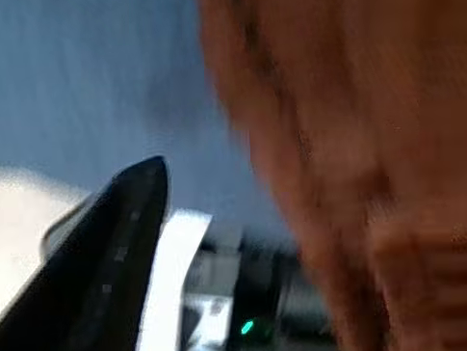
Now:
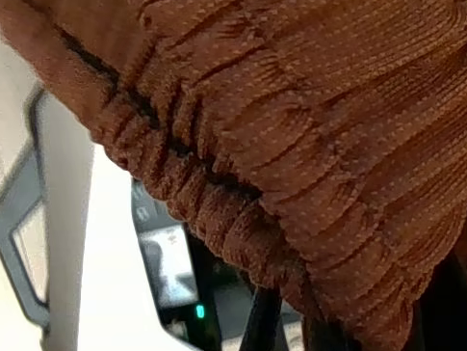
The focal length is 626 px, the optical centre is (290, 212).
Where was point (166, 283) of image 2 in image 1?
[194, 343]
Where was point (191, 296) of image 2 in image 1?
out of view
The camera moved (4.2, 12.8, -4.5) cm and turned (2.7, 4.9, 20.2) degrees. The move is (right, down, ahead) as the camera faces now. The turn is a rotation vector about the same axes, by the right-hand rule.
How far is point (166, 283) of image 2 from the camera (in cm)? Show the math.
Same point in image 1: (194, 343)
Lens distortion: small
Corrected for the turn = (194, 343) rotated by (-2.7, -4.9, -20.2) degrees = (196, 411)
Parallax in y = 411 − 283 = 128 px
Pixels from centre = 411 − 212 = 199 px
Depth = (focal length × move down − pixels from centre × move ahead) ÷ parallax = (626 × 12.8 − 199 × (-4.5)) ÷ 128 = (8012.8 − (-895.5)) ÷ 128 = 8908.3 ÷ 128 = 69.6 cm
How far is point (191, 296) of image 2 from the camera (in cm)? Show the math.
Same point in image 1: out of view, so can't triangulate
Estimated depth ≈ 72.9 cm
